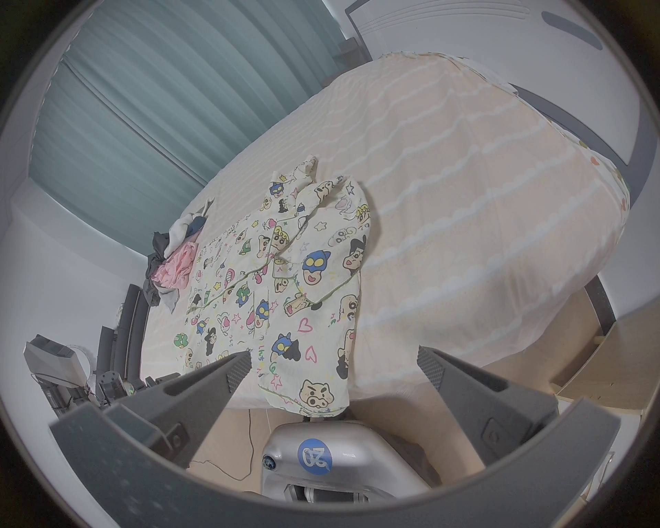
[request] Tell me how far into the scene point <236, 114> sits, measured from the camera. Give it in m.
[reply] Somewhere near 1.055 metres.
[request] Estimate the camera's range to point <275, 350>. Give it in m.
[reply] Its depth is about 0.249 metres.
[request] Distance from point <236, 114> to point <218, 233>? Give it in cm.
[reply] Estimated: 123.1 centimetres.
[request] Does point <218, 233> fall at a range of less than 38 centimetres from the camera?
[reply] No.
